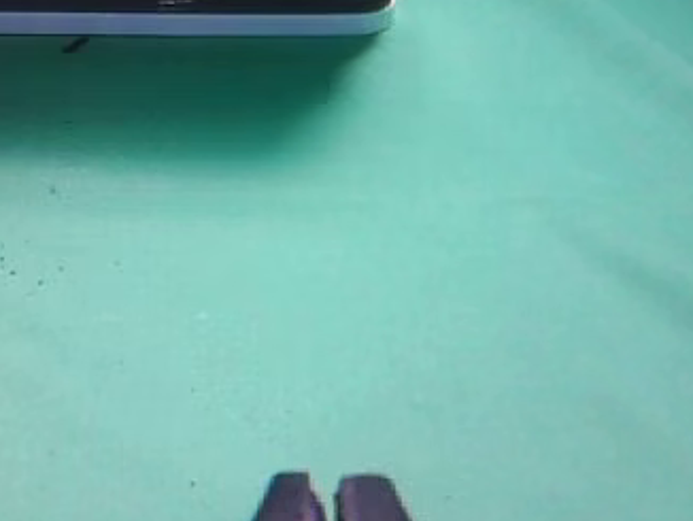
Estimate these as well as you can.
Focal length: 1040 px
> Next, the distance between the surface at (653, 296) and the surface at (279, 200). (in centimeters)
Straight line: 13.9 centimeters.
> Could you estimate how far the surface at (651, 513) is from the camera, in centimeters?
Around 28.9 centimeters.
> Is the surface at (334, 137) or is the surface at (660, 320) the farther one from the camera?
The surface at (334, 137) is deeper.
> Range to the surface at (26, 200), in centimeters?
It's roughly 39.0 centimeters from the lens.
